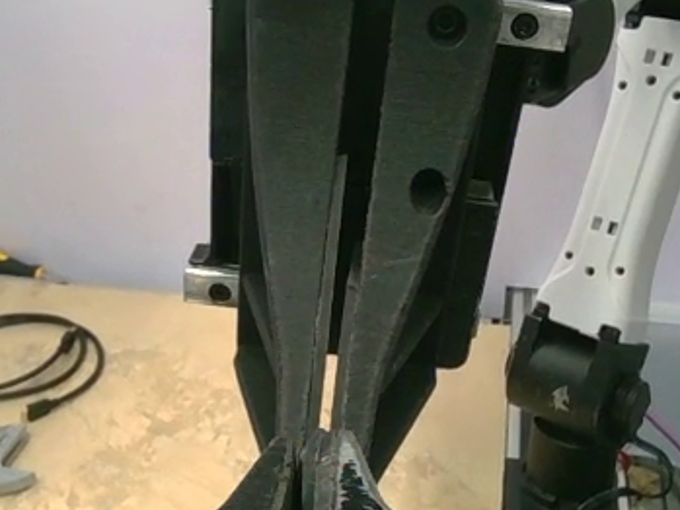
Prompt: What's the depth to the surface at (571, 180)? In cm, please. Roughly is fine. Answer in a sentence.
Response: It's 80 cm away.

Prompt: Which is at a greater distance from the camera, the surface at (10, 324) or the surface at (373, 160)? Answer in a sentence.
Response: The more distant is the surface at (10, 324).

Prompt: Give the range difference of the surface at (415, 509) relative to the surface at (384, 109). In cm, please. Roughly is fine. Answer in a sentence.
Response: The surface at (415, 509) is 43 cm farther back.

